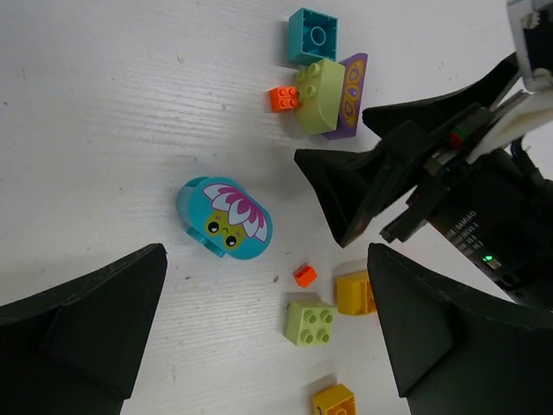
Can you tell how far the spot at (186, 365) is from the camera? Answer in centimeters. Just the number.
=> 24.6
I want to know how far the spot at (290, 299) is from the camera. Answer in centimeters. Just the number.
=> 28.3
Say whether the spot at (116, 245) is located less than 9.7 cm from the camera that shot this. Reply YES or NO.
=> NO.
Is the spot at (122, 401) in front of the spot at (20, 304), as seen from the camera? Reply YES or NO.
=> NO.
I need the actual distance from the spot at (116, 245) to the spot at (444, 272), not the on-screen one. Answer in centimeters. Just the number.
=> 32.8
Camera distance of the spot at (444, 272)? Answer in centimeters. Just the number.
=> 37.3
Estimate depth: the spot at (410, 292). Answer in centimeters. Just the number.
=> 10.2
